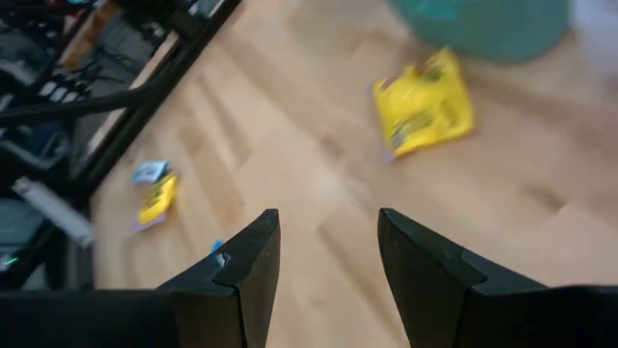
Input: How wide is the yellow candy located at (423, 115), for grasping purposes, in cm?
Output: 6.7 centimetres.
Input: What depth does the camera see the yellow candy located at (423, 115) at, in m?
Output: 0.227 metres.
